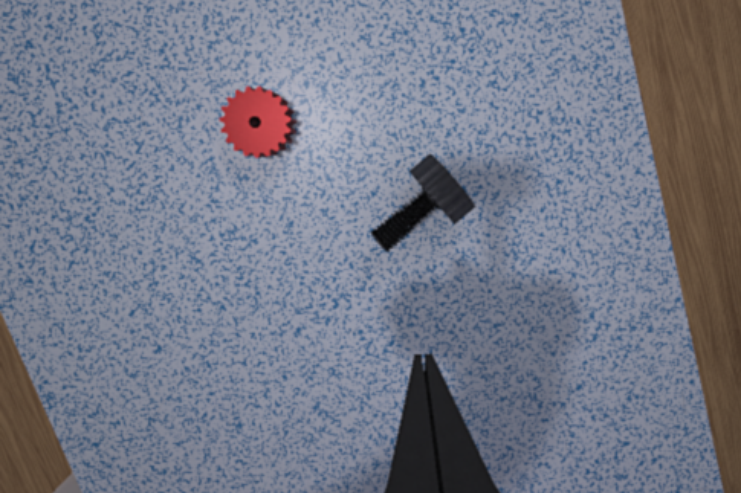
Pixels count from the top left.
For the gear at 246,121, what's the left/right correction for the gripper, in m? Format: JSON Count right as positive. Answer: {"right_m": -0.103}
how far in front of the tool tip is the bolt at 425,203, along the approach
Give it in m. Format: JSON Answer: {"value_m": 0.158}
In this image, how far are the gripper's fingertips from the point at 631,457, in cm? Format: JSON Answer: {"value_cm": 32.4}
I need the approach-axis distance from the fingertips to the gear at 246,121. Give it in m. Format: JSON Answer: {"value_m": 0.181}
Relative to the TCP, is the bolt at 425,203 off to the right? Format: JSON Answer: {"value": true}
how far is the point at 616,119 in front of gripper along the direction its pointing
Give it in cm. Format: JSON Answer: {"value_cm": 20.5}
